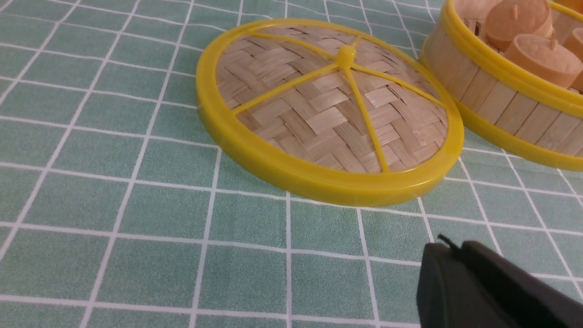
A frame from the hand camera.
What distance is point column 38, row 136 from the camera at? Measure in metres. 0.252 metres.
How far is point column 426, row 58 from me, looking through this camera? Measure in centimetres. 40.1 centimetres.
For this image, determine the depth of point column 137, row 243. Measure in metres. 0.219 metres.
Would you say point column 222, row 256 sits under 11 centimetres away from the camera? No.
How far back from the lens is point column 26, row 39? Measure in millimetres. 312 millimetres.
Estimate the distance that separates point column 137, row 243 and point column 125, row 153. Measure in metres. 0.067 metres.
